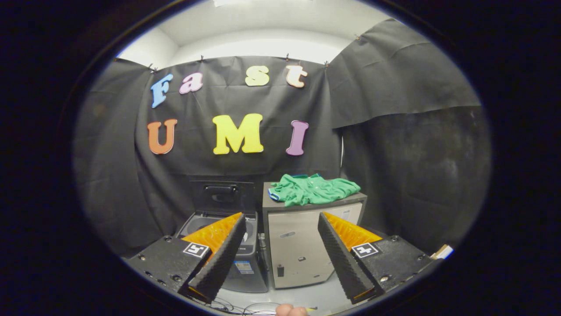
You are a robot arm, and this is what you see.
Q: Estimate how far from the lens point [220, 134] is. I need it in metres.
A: Point [220, 134] sits about 0.915 m away.
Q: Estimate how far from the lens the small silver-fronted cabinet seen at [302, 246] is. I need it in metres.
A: The small silver-fronted cabinet seen at [302, 246] sits about 0.428 m away.
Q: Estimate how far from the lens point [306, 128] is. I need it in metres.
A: Point [306, 128] sits about 1.029 m away.
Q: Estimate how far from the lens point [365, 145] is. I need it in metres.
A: Point [365, 145] sits about 0.835 m away.
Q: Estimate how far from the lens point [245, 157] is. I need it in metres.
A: Point [245, 157] sits about 0.970 m away.
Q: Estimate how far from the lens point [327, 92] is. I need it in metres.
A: Point [327, 92] sits about 1.071 m away.
